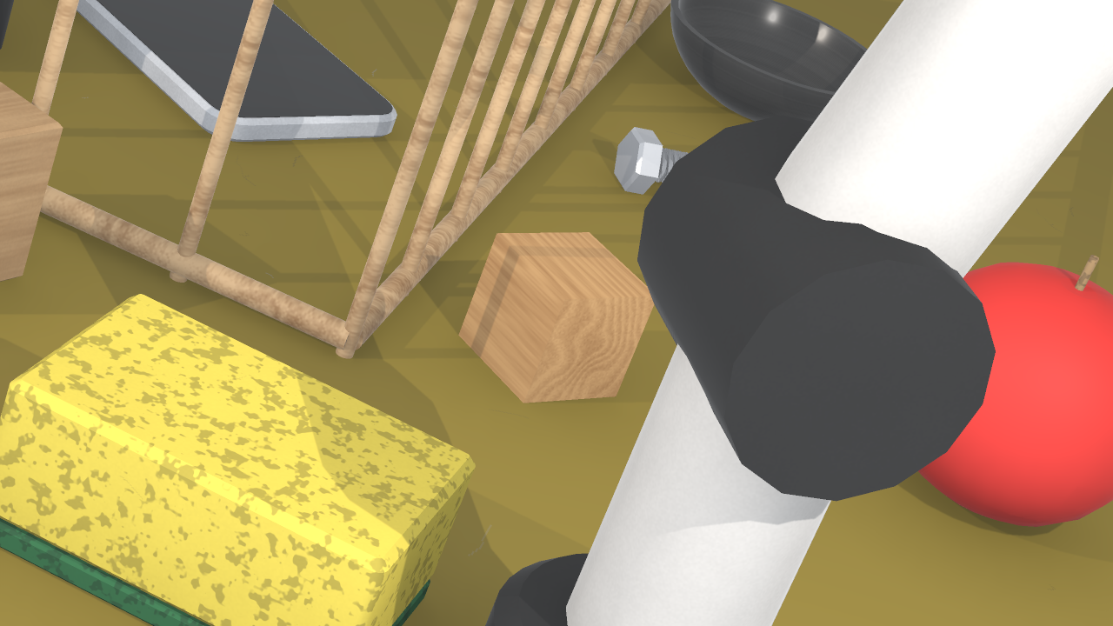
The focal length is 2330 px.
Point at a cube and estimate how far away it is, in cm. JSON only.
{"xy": [556, 316], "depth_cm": 61.1}
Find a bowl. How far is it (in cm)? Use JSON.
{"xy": [767, 49], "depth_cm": 91.5}
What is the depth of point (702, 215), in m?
0.438
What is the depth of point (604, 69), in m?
0.846
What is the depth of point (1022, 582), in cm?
63.2
